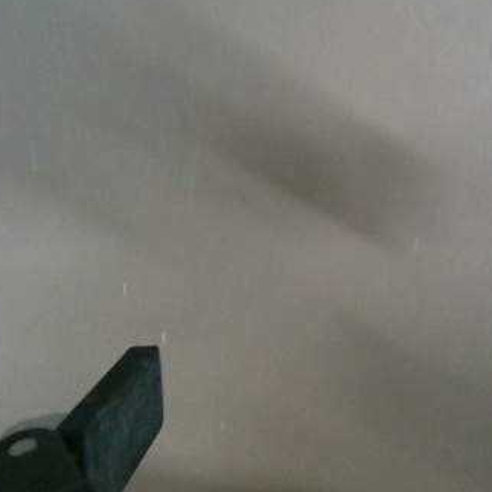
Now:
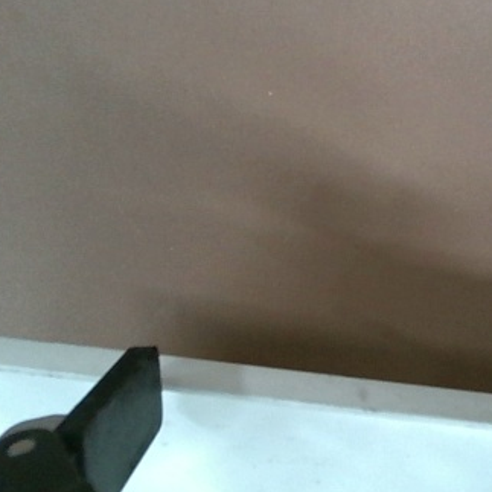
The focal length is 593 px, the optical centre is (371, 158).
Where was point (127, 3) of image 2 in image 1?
[100, 349]
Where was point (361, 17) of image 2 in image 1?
[308, 382]
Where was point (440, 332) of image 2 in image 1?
out of view
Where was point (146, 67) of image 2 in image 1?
hidden
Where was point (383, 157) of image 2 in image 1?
[316, 481]
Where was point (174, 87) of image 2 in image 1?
hidden
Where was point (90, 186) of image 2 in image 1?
hidden
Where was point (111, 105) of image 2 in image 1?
hidden
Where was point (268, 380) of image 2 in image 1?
out of view
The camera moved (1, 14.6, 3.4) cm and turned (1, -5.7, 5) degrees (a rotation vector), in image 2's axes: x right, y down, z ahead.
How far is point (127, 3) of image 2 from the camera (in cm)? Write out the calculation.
Match in image 1: (100, 349)
Lens distortion: small
Corrected for the turn = (100, 349) rotated by (-1, 5.7, -5) degrees = (184, 373)
Shift in y = 373 - 3 = 370 px
Pixels from centre = 373 - 158 = 215 px
Depth = (focal length · move down - pixels from centre · move ahead) / shift = (593 · 14.6 - 215 · 3.4) / 370 = (8657.8 - 731) / 370 = 7926.8 / 370 = 21.4 cm
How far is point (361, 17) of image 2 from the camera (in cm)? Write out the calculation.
Match in image 1: (308, 382)
Lens distortion: small
Corrected for the turn = (308, 382) rotated by (-1, 5.7, -5) degrees = (387, 395)
Shift in y = 395 - 17 = 378 px
Pixels from centre = 395 - 158 = 237 px
Depth = (focal length · move down - pixels from centre · move ahead) / shift = (593 · 14.6 - 237 · 3.4) / 378 = (8657.8 - 805.8) / 378 = 7852 / 378 = 20.8 cm
